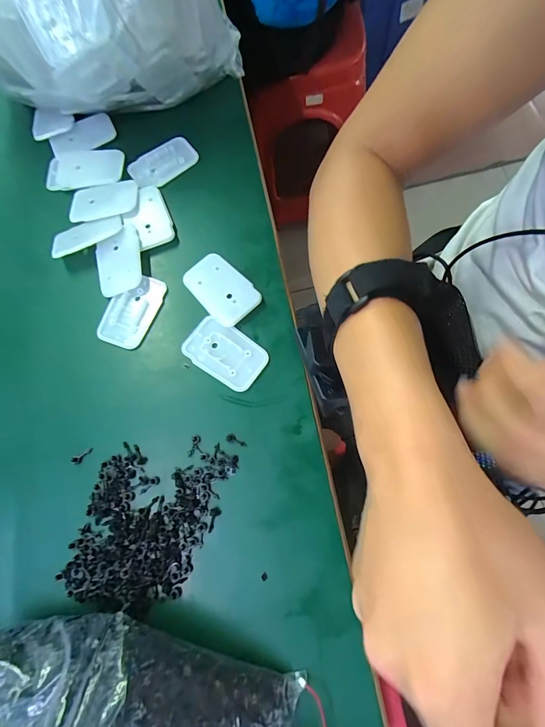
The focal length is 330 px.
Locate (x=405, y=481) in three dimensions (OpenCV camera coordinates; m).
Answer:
(0.057, 0.051, 0.141)

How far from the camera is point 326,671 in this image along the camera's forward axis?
0.21m

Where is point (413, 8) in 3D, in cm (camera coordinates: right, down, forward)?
(44.3, -111.7, 105.6)

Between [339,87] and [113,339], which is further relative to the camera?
[339,87]

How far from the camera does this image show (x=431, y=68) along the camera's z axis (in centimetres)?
18.7

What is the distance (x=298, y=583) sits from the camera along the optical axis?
0.23 meters

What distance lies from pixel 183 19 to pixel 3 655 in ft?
1.66

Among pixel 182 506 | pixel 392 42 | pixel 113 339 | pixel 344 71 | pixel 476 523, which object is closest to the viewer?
pixel 476 523

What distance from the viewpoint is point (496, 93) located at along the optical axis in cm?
19.1

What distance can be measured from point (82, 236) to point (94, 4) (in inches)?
6.60

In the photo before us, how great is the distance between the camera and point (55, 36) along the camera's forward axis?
267 mm

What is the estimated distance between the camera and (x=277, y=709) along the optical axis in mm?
194

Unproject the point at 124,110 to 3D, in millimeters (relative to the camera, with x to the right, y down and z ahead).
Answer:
(-159, -272, 355)

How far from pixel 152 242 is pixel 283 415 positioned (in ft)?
0.67

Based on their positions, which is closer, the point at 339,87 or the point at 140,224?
the point at 140,224

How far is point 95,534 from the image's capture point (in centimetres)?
24.1

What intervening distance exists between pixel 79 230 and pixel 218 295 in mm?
155

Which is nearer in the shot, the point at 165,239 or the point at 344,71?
the point at 165,239

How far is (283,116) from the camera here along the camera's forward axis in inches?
32.32

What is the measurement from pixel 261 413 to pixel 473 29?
0.26 meters

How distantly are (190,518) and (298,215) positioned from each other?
1.00 m

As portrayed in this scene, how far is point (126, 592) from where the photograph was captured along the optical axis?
8.92 inches

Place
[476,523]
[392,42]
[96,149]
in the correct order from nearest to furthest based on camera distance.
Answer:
[476,523] → [96,149] → [392,42]
